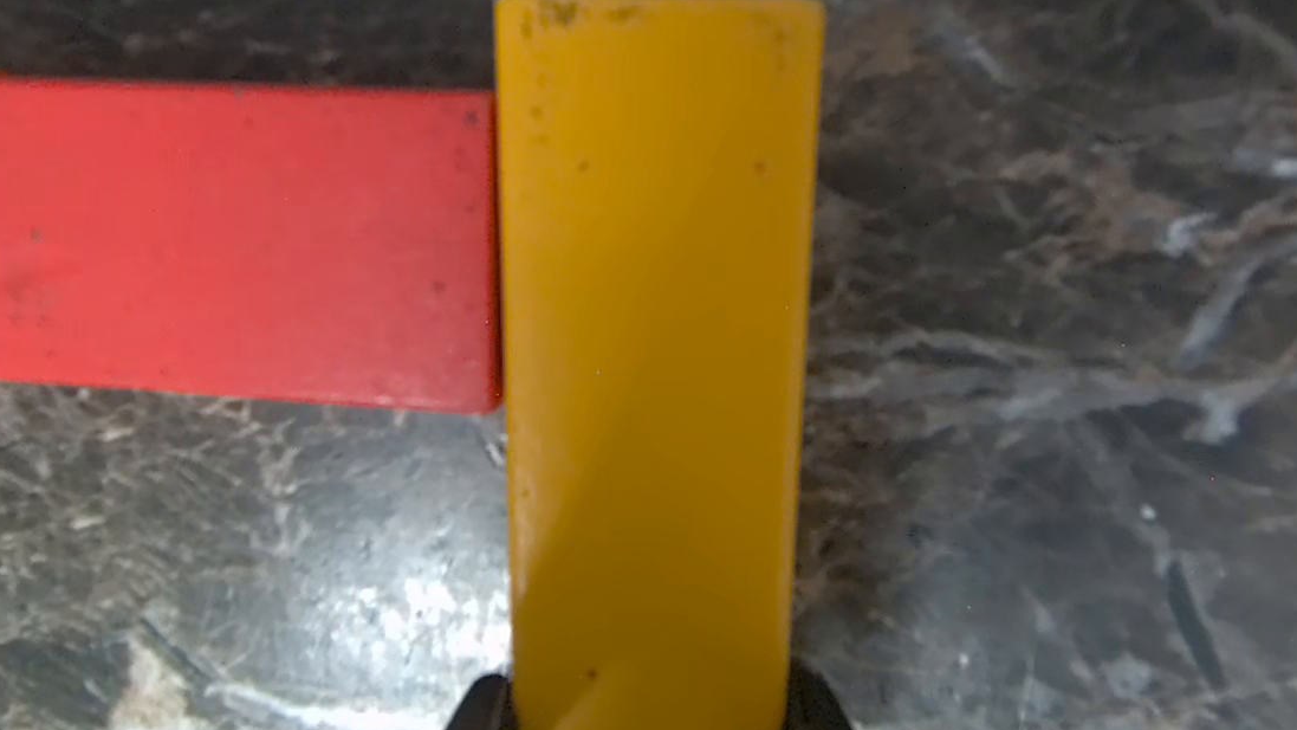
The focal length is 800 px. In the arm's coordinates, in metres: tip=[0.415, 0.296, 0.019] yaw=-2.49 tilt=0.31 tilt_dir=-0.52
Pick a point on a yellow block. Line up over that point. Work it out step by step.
Yellow block: pixel (659, 385)
Spot straight below the gripper: (644, 708)
Gap right in the picture: about 0.002 m
Gap up in the picture: about 0.041 m
Picture right, in the arm's axes = (cos(yaw), sin(yaw)) = (cos(-2.49), sin(-2.49)) = (-0.795, -0.606)
Picture up, in the arm's axes = (-sin(yaw), cos(yaw)) = (0.606, -0.795)
Move = gap right * picture right + gap up * picture up = 0.002 * (-0.795, -0.606) + 0.041 * (0.606, -0.795) = (0.023, -0.034) m
Goal = tip + move = (0.415, 0.296) + (0.023, -0.034) = (0.438, 0.262) m
Length of the move = sqrt(0.023^2 + (-0.034)^2) = 0.041 m
Lined up before the move (within 0.02 m)? 0.041 >= 0.02, so no
